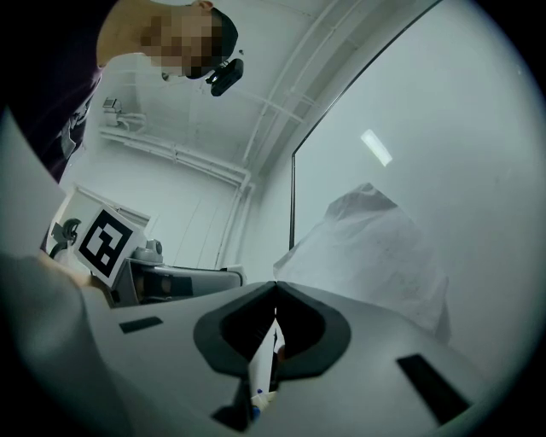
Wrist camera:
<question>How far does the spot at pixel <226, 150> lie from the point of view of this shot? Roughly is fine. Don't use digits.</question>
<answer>two hundred forty-five centimetres</answer>
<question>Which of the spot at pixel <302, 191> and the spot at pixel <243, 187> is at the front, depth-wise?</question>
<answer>the spot at pixel <302, 191></answer>
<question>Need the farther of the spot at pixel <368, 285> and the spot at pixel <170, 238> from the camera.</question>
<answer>the spot at pixel <170, 238></answer>
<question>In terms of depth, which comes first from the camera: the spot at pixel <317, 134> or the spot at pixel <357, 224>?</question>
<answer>the spot at pixel <357, 224></answer>
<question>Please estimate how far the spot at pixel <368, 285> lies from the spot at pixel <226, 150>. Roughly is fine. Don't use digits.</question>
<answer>three hundred one centimetres</answer>
